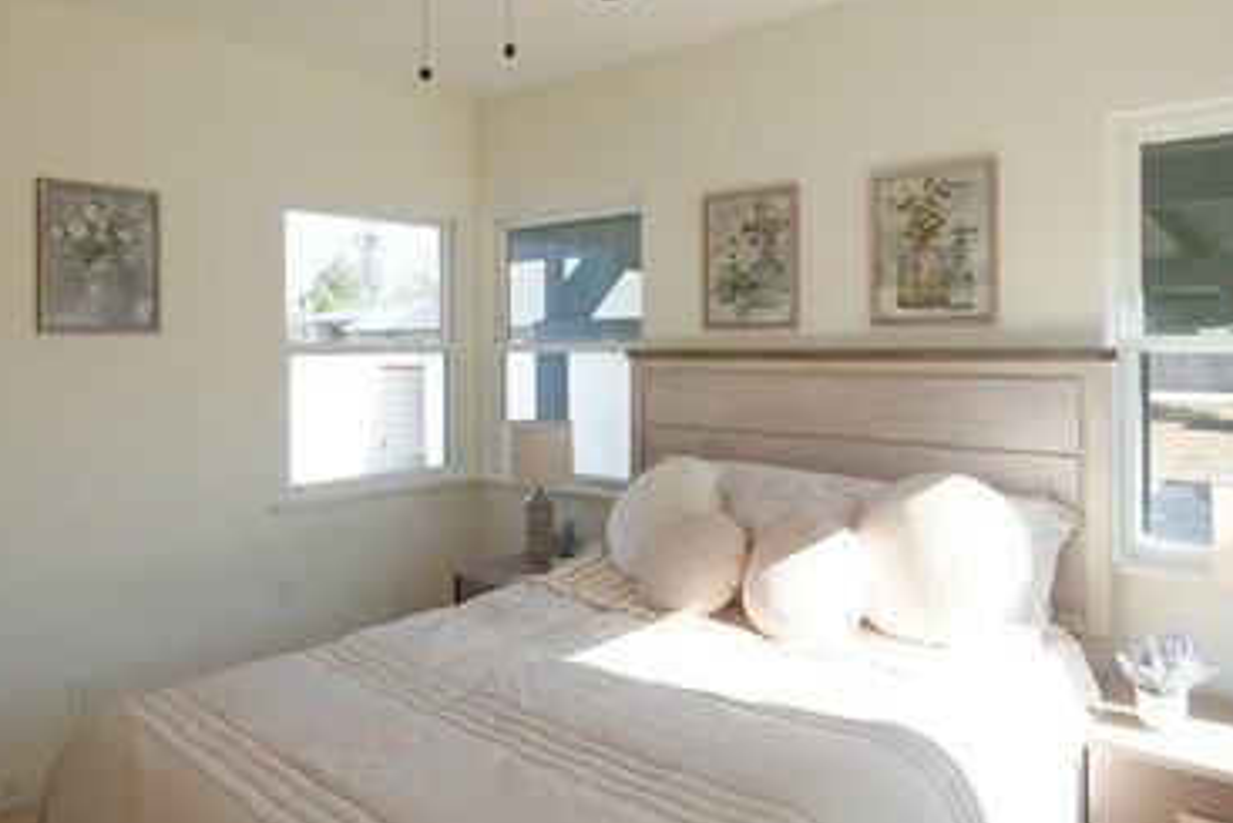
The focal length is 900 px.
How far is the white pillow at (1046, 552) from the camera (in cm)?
240.2
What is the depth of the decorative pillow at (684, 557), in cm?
252.9
